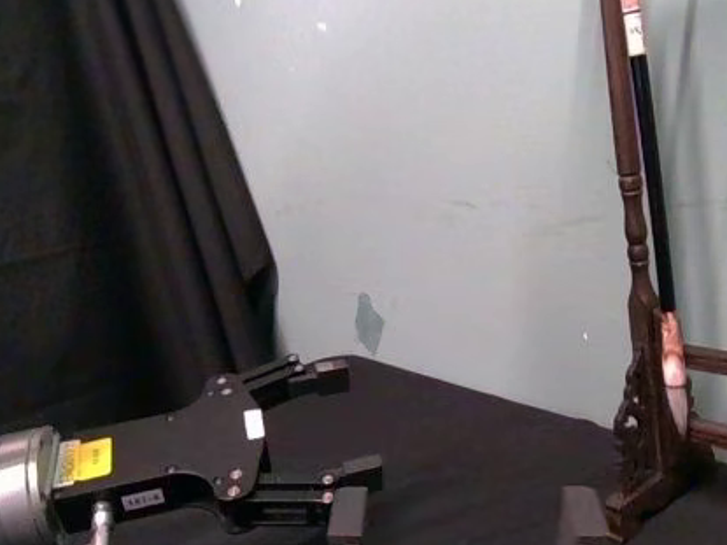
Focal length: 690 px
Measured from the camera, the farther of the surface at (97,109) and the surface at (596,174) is the surface at (97,109).
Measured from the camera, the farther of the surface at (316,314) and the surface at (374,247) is the surface at (316,314).
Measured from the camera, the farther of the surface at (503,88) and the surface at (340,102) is the surface at (340,102).
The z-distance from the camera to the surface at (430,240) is 66 centimeters.
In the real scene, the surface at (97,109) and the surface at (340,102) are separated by 38 centimeters, point to point.
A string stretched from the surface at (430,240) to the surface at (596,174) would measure 21 centimeters.
